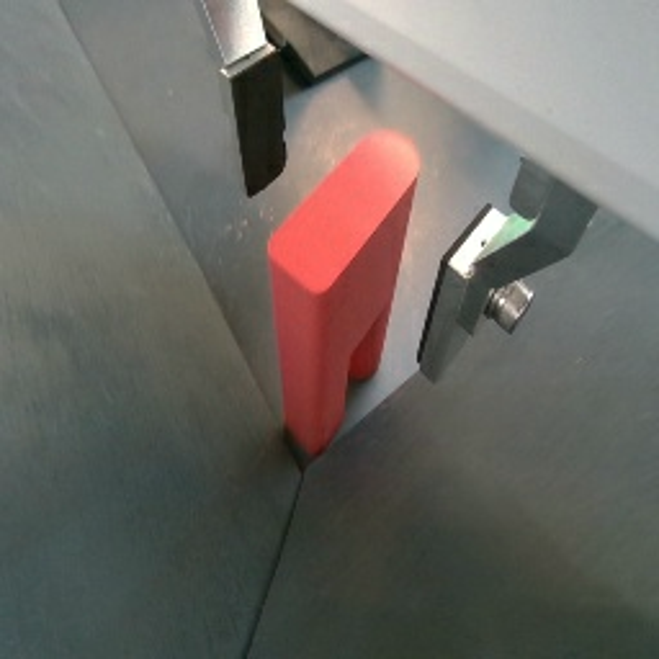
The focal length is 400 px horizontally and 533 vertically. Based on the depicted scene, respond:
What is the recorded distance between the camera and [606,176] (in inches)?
2.40

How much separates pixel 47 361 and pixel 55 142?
130mm

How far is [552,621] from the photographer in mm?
83

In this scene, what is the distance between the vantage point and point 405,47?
0.075 meters

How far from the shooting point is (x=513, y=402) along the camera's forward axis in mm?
150

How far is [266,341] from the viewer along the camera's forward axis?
228 millimetres

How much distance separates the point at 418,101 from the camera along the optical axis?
1.072 feet

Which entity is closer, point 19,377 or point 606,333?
point 19,377

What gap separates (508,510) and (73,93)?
0.312 meters

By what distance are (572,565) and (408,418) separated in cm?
9.1

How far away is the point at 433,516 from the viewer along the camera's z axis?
12.5cm

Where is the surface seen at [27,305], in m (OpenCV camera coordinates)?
(-0.106, -0.007, 0.143)

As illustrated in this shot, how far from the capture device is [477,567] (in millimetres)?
103

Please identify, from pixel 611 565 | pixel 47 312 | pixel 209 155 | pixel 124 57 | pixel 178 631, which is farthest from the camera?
pixel 124 57

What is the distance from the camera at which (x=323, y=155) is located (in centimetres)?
29.6

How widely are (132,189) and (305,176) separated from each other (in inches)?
4.47

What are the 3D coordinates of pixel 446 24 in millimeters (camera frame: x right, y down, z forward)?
(21, -39, 68)

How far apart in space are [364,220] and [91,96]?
25.8 cm

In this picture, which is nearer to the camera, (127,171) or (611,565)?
(611,565)

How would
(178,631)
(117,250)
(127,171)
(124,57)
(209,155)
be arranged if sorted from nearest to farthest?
(178,631)
(117,250)
(127,171)
(209,155)
(124,57)

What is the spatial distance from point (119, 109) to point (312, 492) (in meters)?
0.282

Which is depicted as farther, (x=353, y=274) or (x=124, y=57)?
(x=124, y=57)

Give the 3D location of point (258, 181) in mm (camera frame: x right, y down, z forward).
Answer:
(-26, -46, 167)
